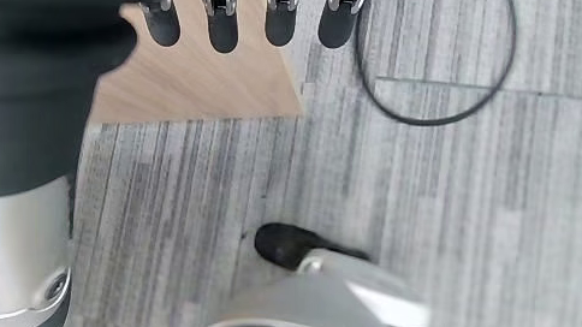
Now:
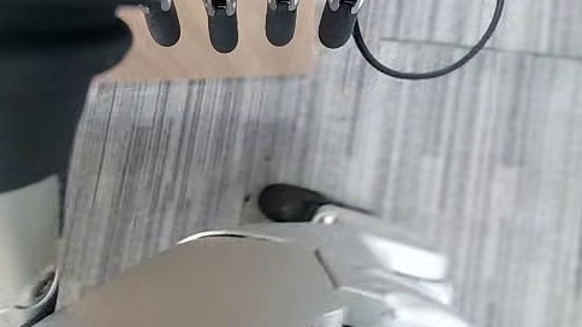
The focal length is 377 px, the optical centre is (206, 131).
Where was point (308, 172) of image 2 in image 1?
[304, 211]
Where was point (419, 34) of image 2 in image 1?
[415, 72]
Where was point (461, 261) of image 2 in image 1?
[461, 307]
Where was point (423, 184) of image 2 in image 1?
[422, 226]
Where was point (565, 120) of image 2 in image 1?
[571, 162]
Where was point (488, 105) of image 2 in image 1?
[488, 145]
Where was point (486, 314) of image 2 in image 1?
out of view
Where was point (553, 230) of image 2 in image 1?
[560, 277]
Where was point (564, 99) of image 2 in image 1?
[569, 139]
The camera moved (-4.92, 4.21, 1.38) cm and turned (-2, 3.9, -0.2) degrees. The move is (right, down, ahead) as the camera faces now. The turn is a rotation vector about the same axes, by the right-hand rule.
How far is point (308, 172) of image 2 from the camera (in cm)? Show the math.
Same point in image 1: (304, 211)
Lens distortion: small
With the camera's turn undone = (304, 211) rotated by (2, -3.9, 0.2) degrees = (276, 197)
Disparity in x = 276 - 308 = -32 px
Pixels from centre = 276 - 206 = 70 px
Depth = (focal length × move right - pixels from centre × move ahead) / disparity = (377 × (-4.92) - 70 × 1.38) / (-32) = (-1854.84 - 96.6) / (-32) = -1951.44 / (-32) = 61.0 cm
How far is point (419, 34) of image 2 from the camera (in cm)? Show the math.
Same point in image 1: (415, 72)
Lens distortion: small
With the camera's turn undone = (415, 72) rotated by (2, -3.9, 0.2) degrees = (384, 61)
Disparity in x = 384 - 419 = -35 px
Pixels from centre = 384 - 206 = 178 px
Depth = (focal length × move right - pixels from centre × move ahead) / disparity = (377 × (-4.92) - 178 × 1.38) / (-35) = (-1854.84 - 245.64) / (-35) = -2100.48 / (-35) = 60.0 cm
